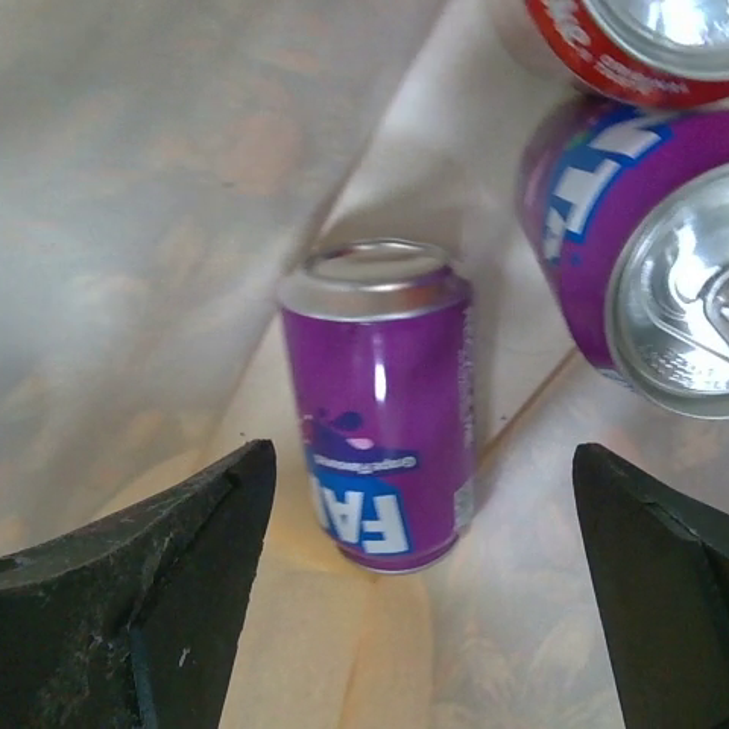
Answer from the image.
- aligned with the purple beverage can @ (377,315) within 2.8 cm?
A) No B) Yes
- B) Yes
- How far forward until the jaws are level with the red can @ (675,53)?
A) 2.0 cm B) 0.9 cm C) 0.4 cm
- A) 2.0 cm
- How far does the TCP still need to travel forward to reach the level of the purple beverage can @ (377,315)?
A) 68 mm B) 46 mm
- B) 46 mm
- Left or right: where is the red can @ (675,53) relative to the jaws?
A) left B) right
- B) right
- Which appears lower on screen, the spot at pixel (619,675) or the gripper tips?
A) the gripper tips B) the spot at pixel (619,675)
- B) the spot at pixel (619,675)
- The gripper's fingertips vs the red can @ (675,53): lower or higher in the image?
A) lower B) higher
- A) lower
